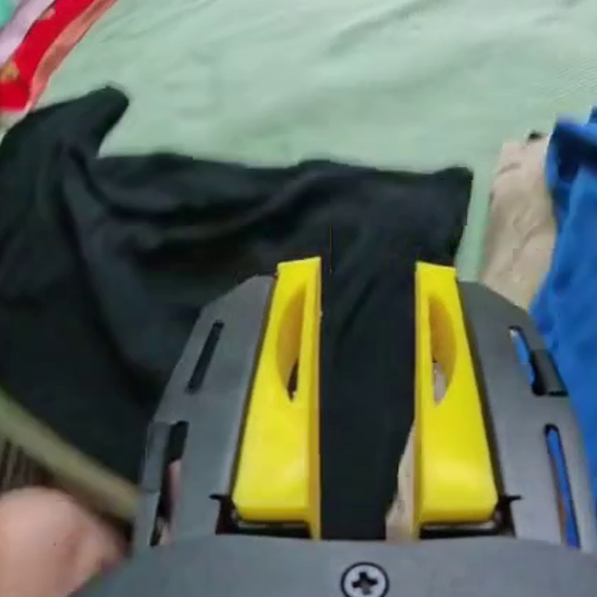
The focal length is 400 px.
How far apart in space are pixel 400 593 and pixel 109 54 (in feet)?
3.235

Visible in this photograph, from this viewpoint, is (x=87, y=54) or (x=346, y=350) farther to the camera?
(x=87, y=54)

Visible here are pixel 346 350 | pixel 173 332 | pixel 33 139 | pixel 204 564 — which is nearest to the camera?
pixel 204 564

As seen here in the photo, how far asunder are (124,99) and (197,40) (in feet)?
0.598

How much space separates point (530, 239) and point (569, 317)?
7.9 centimetres

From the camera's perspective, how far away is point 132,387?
40.8 cm

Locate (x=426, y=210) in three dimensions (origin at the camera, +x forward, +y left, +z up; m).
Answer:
(0.369, -0.123, 0.086)

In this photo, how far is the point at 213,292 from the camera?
42.1 cm

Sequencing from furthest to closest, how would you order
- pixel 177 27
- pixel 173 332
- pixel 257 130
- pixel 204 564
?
pixel 177 27, pixel 257 130, pixel 173 332, pixel 204 564

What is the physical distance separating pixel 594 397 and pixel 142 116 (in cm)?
66.6

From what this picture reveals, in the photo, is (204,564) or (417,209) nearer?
(204,564)

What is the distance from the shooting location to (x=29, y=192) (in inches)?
21.12

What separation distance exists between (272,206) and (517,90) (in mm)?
335

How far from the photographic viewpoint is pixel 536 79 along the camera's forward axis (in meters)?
0.399

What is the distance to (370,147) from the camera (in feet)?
1.403

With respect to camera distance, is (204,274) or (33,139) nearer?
(204,274)

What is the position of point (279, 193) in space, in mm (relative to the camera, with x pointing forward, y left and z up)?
(438, 24, 116)

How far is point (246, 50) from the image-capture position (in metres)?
0.572

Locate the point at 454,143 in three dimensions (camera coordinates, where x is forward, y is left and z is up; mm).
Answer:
(395, -168, 172)

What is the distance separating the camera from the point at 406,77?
45.5cm

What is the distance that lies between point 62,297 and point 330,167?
370mm

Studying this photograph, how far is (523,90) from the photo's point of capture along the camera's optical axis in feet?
1.303

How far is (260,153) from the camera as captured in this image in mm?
474
